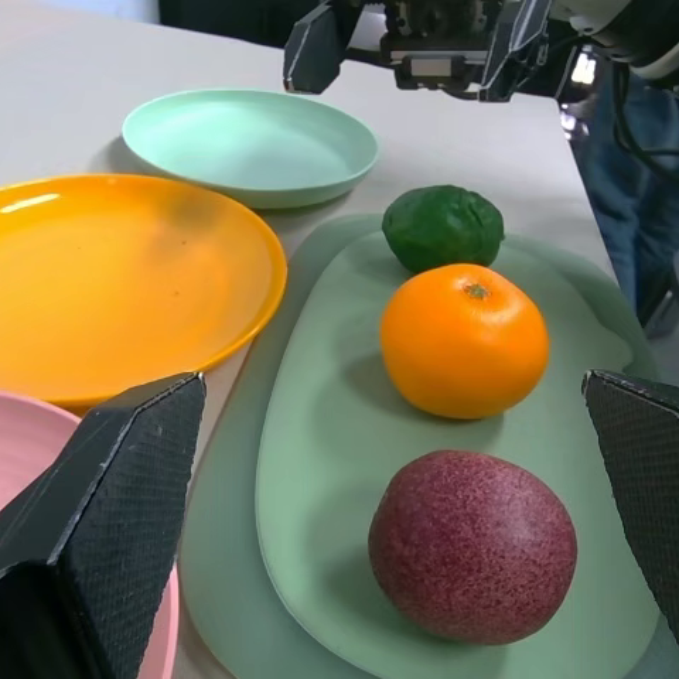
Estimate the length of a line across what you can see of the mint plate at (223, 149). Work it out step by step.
Real size ≈ 18.8 cm
Endpoints: (129, 149), (378, 149)
Size in the image = 378 - 129 = 249 px
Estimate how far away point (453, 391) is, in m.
0.236
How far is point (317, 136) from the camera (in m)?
0.495
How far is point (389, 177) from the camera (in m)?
0.460
